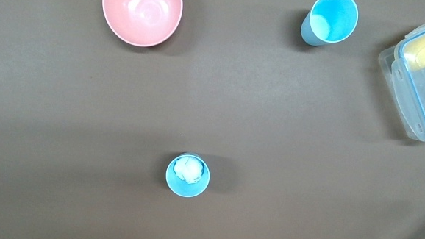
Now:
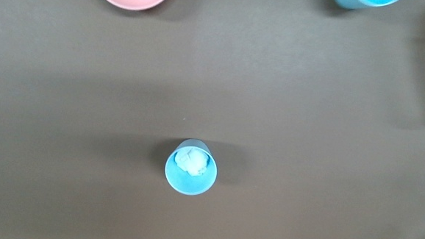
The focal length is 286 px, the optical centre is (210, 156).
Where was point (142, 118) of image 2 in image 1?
[146, 134]
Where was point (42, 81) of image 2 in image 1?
[63, 104]
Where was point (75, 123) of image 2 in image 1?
[88, 140]
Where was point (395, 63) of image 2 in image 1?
[355, 87]
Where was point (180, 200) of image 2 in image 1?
[178, 207]
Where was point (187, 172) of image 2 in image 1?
[184, 180]
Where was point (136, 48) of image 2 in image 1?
[143, 77]
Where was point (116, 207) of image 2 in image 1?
[121, 214]
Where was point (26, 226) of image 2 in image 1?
[38, 234]
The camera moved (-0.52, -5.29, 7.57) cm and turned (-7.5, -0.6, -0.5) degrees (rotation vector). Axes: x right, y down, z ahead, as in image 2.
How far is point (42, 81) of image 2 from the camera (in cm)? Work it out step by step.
Same point in image 1: (63, 104)
Lens distortion: small
Corrected for the turn = (63, 104) rotated by (7.5, 0.6, 0.5) degrees = (63, 63)
Shift in x = 63 - 42 = 21 px
Pixels from centre = 63 - 210 = -147 px
Depth = (focal length * move right - pixels from centre * move ahead) / shift = (286 * (-0.52) - (-147) * 7.57) / 21 = (-148.72 - (-1112.79)) / 21 = 964.07 / 21 = 45.9 cm
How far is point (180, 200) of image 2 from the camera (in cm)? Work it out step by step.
Same point in image 1: (178, 207)
Lens distortion: small
Corrected for the turn = (178, 207) rotated by (7.5, 0.6, 0.5) degrees = (181, 169)
Shift in y = 169 - 200 = -31 px
Pixels from centre = 169 - 156 = 13 px
Depth = (focal length * move down - pixels from centre * move ahead) / shift = (286 * (-5.29) - 13 * 7.57) / (-31) = (-1512.94 - 98.41) / (-31) = -1611.35 / (-31) = 52.0 cm
